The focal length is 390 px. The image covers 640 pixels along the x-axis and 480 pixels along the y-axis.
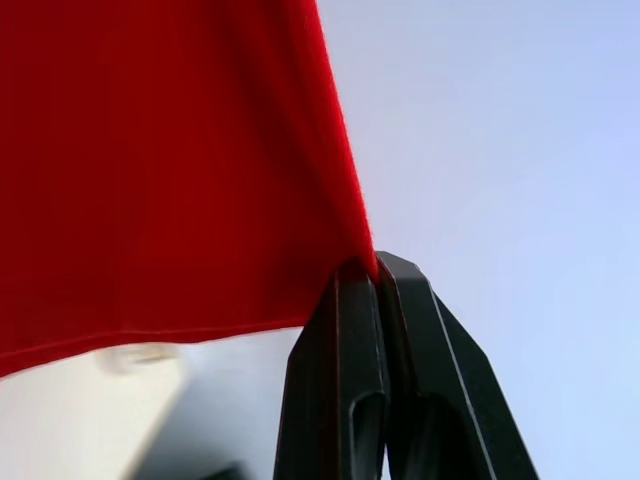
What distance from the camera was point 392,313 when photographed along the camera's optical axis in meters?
0.070

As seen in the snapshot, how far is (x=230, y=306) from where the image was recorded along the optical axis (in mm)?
107

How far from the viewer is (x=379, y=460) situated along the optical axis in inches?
2.37

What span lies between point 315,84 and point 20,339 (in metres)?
0.109

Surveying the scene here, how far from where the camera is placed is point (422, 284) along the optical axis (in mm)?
75

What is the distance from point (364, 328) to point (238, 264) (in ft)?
0.160

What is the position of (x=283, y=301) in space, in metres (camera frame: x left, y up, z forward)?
(0.010, -0.016, 0.098)

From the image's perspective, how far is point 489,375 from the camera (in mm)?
63

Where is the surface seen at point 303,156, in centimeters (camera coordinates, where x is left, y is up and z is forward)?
(0.4, 1.8, 8.8)

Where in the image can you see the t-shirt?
(161, 170)

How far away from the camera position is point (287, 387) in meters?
0.062

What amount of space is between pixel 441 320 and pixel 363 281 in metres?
0.016

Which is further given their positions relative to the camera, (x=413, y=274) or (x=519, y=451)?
(x=413, y=274)

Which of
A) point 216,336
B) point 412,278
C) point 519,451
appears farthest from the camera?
point 216,336

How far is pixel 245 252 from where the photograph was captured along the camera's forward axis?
102 millimetres

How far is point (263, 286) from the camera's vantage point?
0.334 feet
